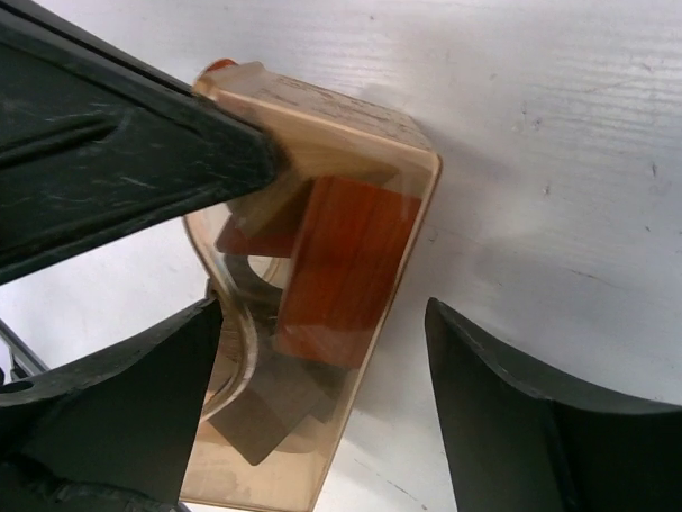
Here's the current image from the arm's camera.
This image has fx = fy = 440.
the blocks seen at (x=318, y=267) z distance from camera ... 4.9 inches
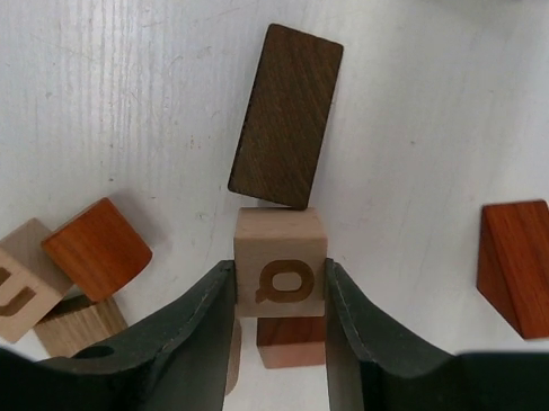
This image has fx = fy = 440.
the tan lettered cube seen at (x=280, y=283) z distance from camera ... 5.6 inches
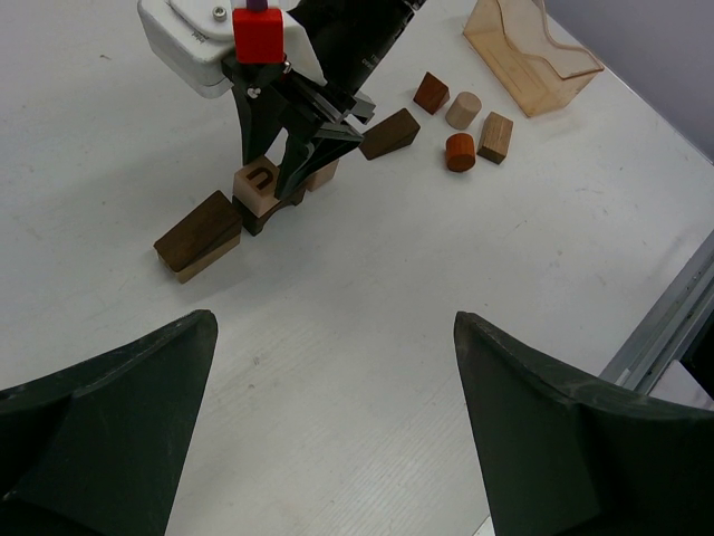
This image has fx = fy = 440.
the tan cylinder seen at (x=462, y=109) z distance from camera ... 18.8 inches
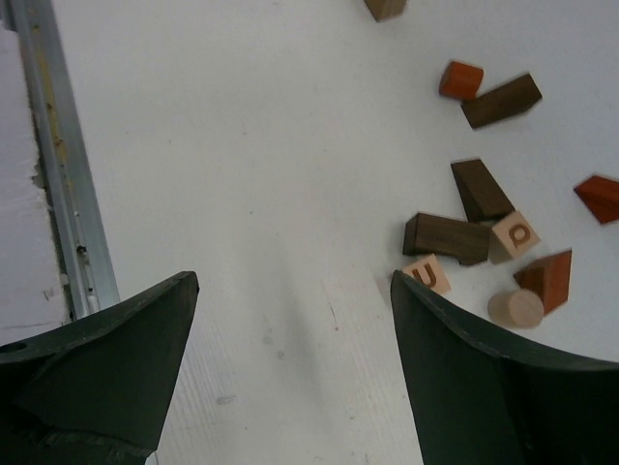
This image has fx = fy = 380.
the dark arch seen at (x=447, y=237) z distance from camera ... 11.6 inches
